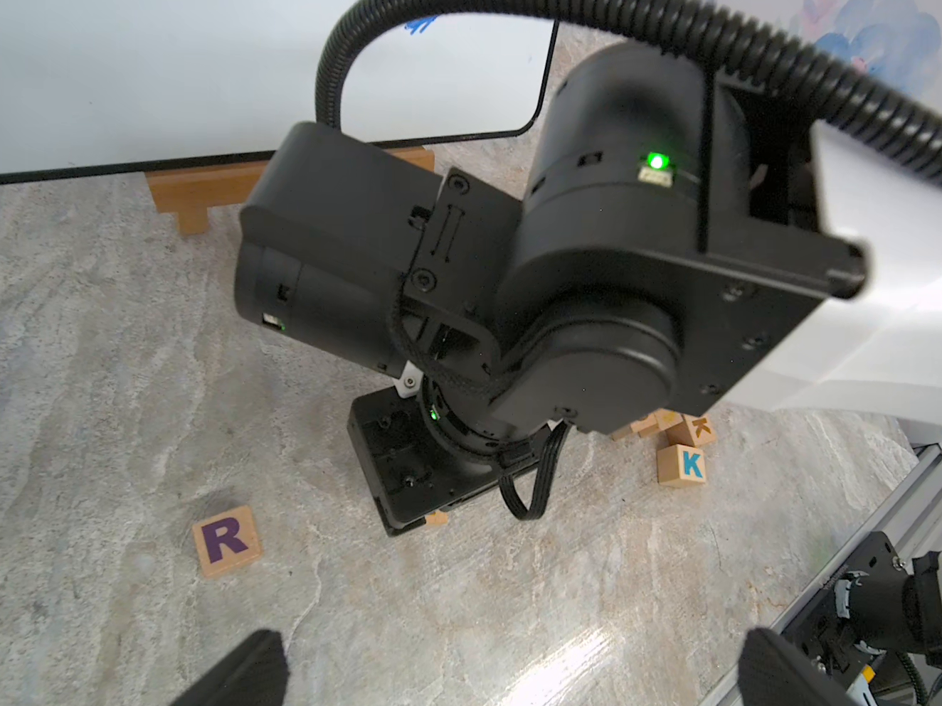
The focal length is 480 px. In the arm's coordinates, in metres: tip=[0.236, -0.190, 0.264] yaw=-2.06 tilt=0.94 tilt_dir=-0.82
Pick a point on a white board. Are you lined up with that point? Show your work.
White board: at (53, 58)
Spot straight below the gripper: (360, 610)
Gap right in the image ~ -0.191 m
Gap up in the image ~ 0.245 m
Image right, in the arm's axes = (cos(yaw), sin(yaw)) = (cos(-2.06), sin(-2.06)) = (-0.470, -0.883)
Image up, in the arm's axes = (-sin(yaw), cos(yaw)) = (0.883, -0.470)
Move = gap right * image right + gap up * image up = -0.191 * (-0.470, -0.883) + 0.245 * (0.883, -0.470) = (0.306, 0.054) m
Goal = tip + move = (0.236, -0.190) + (0.306, 0.054) = (0.542, -0.136) m
Distance to move = sqrt(0.306**2 + 0.054**2) = 0.311 m
Lined up (within 0.02 m)? 0.311 >= 0.02, so no
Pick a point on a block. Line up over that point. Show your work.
Block: at (224, 535)
Spot straight below the gripper: (360, 610)
Gap right in the image ~ -0.082 m
Gap up in the image ~ 0.038 m
Image right, in the arm's axes = (cos(yaw), sin(yaw)) = (cos(-2.06), sin(-2.06)) = (-0.470, -0.883)
Image up, in the arm's axes = (-sin(yaw), cos(yaw)) = (0.883, -0.470)
Move = gap right * image right + gap up * image up = -0.082 * (-0.470, -0.883) + 0.038 * (0.883, -0.470) = (0.072, 0.055) m
Goal = tip + move = (0.236, -0.190) + (0.072, 0.055) = (0.308, -0.135) m
Distance to move = sqrt(0.072**2 + 0.055**2) = 0.091 m
Lined up already (within 0.02 m)? 0.091 >= 0.02, so no
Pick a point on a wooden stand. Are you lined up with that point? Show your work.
Wooden stand: at (186, 192)
Spot straight below the gripper: (360, 610)
Gap right in the image ~ -0.139 m
Gap up in the image ~ 0.226 m
Image right, in the arm's axes = (cos(yaw), sin(yaw)) = (cos(-2.06), sin(-2.06)) = (-0.470, -0.883)
Image up, in the arm's axes = (-sin(yaw), cos(yaw)) = (0.883, -0.470)
Move = gap right * image right + gap up * image up = -0.139 * (-0.470, -0.883) + 0.226 * (0.883, -0.470) = (0.265, 0.017) m
Goal = tip + move = (0.236, -0.190) + (0.265, 0.017) = (0.501, -0.173) m
Distance to move = sqrt(0.265**2 + 0.017**2) = 0.266 m
Lined up (within 0.02 m)? 0.266 >= 0.02, so no
